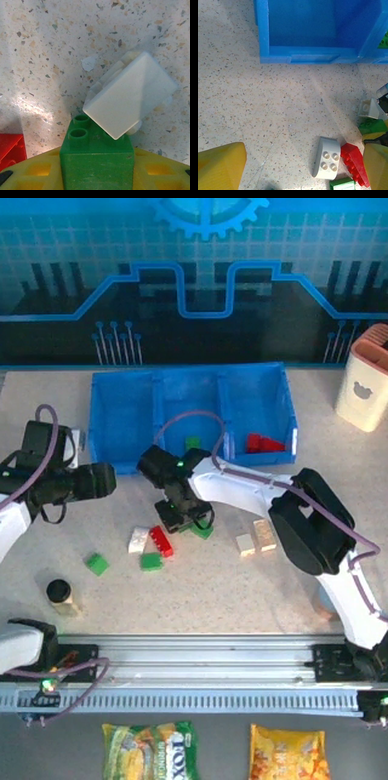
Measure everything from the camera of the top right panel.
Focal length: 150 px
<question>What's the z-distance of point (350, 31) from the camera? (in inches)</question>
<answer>Approx. 9.3 inches.</answer>
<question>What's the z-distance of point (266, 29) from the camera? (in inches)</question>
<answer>Approx. 6.7 inches.</answer>
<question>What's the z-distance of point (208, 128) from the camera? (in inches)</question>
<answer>Approx. 9.0 inches.</answer>
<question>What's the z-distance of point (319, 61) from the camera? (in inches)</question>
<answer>Approx. 9.6 inches.</answer>
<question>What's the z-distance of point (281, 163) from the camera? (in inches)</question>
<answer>Approx. 9.5 inches.</answer>
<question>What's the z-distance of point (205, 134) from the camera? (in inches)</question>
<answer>Approx. 8.9 inches.</answer>
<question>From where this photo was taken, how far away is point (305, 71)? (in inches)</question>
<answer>Approx. 10.4 inches.</answer>
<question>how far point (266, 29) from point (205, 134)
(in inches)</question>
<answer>Approx. 6.7 inches.</answer>
